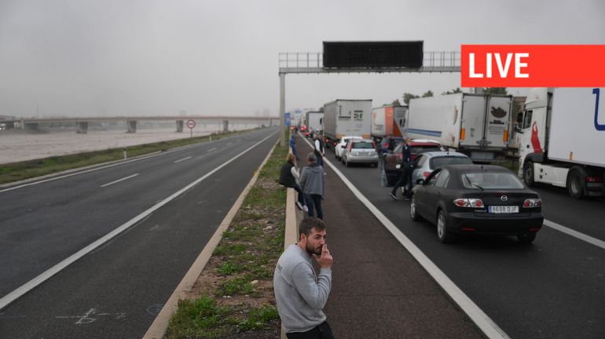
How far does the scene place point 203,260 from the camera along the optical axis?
7223mm

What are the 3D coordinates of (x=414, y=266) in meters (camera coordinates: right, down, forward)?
(1.82, 1.57, 7.34)

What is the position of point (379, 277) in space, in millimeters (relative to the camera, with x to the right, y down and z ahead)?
(1144, 1613, 6754)

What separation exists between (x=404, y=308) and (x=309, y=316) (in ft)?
8.88

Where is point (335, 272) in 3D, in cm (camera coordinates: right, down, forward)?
(52, 160, 699)

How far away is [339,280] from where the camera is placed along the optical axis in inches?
261

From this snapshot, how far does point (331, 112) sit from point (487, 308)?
33.5 metres

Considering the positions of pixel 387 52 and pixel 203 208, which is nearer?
pixel 203 208

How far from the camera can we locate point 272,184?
1727cm

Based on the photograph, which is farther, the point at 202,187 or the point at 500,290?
the point at 202,187

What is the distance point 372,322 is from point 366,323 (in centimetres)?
8

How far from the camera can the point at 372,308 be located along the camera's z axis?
554 cm

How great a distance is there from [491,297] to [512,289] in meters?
0.48

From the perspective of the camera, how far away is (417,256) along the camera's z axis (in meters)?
7.93

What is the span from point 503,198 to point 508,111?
16.2 meters

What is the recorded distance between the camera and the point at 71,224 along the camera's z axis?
10.8 metres

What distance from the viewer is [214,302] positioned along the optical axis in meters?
5.43

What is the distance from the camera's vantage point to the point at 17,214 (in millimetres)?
12281

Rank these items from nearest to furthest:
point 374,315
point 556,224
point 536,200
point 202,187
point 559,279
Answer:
point 374,315
point 559,279
point 536,200
point 556,224
point 202,187

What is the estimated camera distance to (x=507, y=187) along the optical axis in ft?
27.6

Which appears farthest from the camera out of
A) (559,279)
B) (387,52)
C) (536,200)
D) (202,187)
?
(387,52)

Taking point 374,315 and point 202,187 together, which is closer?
point 374,315

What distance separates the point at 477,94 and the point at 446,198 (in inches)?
610
